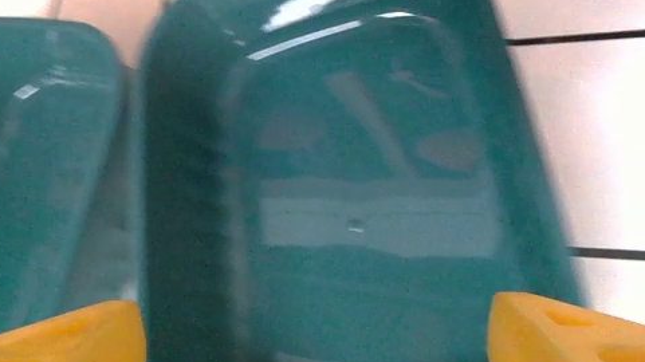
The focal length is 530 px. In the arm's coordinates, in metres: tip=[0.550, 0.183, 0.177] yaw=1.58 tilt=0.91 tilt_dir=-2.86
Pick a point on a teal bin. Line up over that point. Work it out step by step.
Teal bin: pixel (342, 196)
Where the gripper would land: (432, 338)
Offset right in the image ≈ -0.037 m
Offset up in the image ≈ 0.066 m
Image right, in the arm's axes = (cos(yaw), sin(yaw)) = (cos(1.58), sin(1.58)) = (-0.009, 1.000)
Image up, in the arm's axes = (-sin(yaw), cos(yaw)) = (-1.000, -0.009)
Move = offset right × image right + offset up × image up = -0.037 × (-0.009, 1.000) + 0.066 × (-1.000, -0.009) = (-0.066, -0.038) m
Goal = tip + move = (0.550, 0.183) + (-0.066, -0.038) = (0.484, 0.145) m
Distance to move = √((-0.066)² + (-0.038)²) = 0.076 m
Lined up before moving (within 0.02 m)? 0.076 ≥ 0.02, so no
